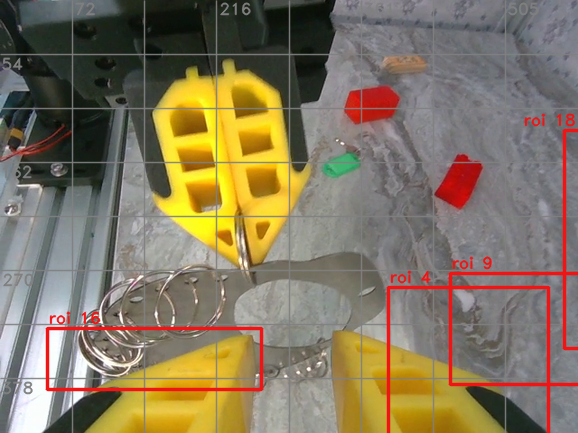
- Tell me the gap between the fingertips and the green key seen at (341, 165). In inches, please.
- Approximately 12 in.
